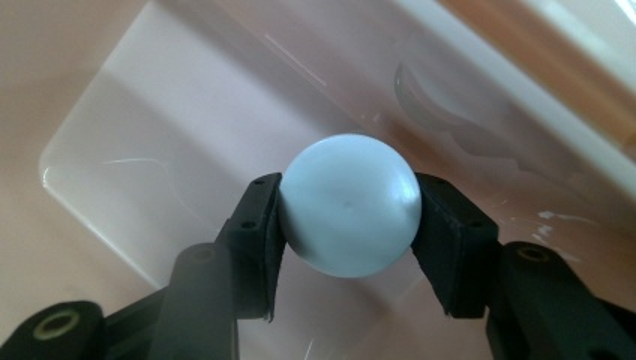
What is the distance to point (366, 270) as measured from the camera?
8.9 cm

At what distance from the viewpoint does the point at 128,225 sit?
0.604ft

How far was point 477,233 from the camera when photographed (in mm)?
73

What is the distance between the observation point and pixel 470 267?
0.07m

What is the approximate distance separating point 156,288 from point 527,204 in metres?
0.20

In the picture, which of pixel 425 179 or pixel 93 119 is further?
pixel 93 119

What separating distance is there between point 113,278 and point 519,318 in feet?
0.63

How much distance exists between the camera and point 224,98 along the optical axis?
6.79 inches

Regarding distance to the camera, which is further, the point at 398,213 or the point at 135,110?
the point at 135,110

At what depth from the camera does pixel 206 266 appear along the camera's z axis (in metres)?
0.07

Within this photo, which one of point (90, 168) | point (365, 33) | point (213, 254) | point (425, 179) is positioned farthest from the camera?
point (90, 168)

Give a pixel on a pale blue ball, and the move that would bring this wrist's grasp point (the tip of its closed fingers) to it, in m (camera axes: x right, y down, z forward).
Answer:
[348, 215], offset (0.000, 0.001, -0.024)

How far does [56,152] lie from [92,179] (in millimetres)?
26

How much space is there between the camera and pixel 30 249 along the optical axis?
15.6 cm

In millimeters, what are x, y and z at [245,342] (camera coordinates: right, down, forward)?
(-41, 92, 184)

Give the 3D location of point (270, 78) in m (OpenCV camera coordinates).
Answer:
(-0.024, -0.053, 0.169)

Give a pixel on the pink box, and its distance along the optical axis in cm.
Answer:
(119, 150), 18.1 cm

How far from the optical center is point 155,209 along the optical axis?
0.597 ft

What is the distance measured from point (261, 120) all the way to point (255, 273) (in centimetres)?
11.0
